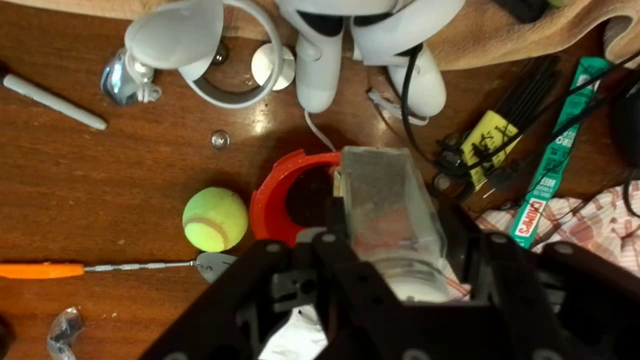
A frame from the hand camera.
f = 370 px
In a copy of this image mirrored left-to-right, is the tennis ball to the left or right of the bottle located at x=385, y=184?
right
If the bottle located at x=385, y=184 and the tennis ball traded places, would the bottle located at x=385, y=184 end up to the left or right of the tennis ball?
left
